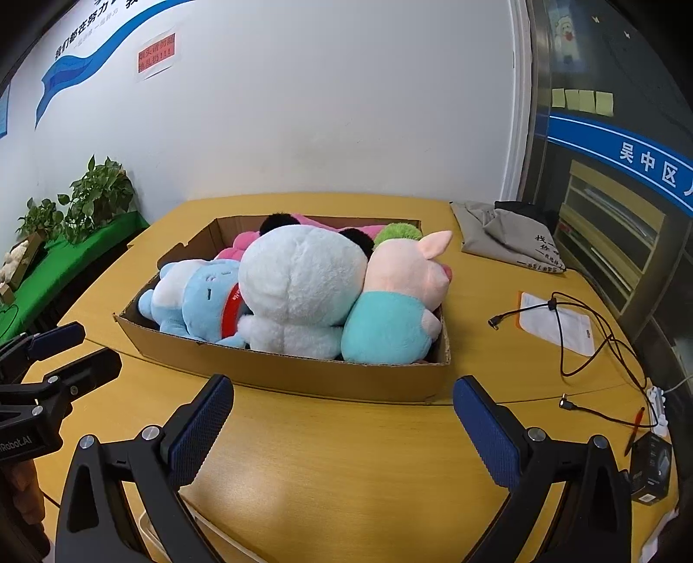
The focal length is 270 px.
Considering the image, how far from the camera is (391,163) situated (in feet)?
2.738

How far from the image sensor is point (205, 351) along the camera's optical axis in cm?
27.6

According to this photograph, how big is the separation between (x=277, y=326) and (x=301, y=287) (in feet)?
0.177

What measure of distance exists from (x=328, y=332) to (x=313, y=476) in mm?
164

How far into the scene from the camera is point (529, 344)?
36.5cm

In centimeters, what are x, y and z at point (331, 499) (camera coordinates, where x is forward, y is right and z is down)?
(21.5, -1.3, 20.3)

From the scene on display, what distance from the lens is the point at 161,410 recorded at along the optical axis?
0.908ft

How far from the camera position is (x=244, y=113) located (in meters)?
0.742

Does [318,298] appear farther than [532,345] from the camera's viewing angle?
No

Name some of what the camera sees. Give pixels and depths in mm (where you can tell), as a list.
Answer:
- small black box (650, 472)
- white pouch (546, 325): 390 mm
- blue plush (194, 303): 307 mm
- white panda plush (298, 282): 270 mm
- black cable (602, 342)
- teal shirt (401, 299): 275 mm

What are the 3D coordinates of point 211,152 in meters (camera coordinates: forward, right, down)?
(0.839, -0.526, -0.582)

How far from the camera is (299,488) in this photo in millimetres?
223

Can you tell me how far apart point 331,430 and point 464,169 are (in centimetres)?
93.0

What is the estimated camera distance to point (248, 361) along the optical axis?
0.275 meters

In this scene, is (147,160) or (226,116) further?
(147,160)

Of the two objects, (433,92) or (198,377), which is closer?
(198,377)

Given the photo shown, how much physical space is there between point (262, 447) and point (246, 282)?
0.621 ft

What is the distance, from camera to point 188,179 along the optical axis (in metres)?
0.914
